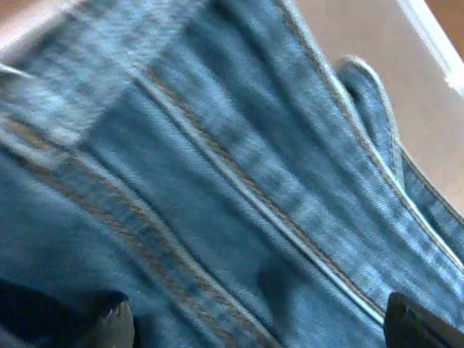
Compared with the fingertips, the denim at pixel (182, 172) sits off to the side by two inches to the left.
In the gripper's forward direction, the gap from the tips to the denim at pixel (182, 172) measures five inches.
